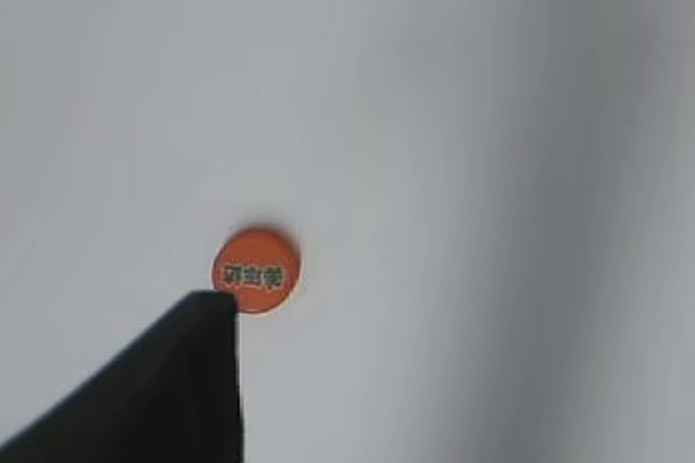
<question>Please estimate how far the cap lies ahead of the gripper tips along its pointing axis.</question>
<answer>21.0 cm ahead.</answer>
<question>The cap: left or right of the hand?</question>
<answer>Easy: left.</answer>
